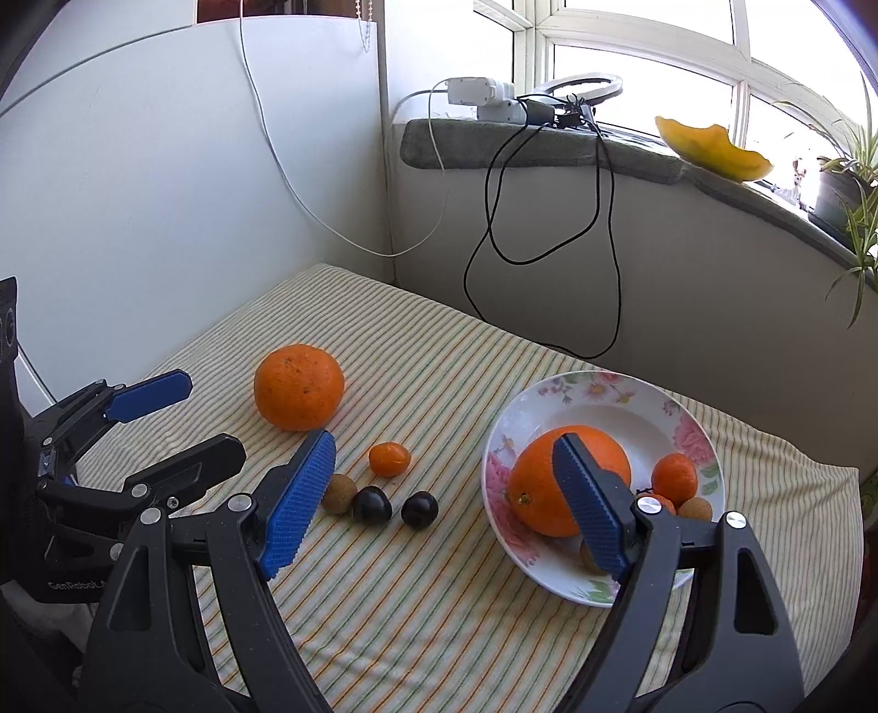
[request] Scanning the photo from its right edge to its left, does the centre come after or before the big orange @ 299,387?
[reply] Before.
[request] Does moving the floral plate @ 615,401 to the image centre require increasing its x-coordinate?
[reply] No.
